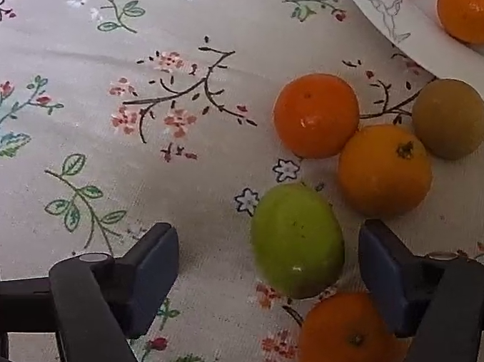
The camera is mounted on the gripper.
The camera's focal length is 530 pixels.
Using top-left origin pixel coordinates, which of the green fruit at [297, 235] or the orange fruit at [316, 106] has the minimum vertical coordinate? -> The orange fruit.
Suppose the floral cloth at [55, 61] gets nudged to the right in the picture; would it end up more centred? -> Yes.
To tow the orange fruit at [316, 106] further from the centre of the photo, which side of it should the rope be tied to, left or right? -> Right.
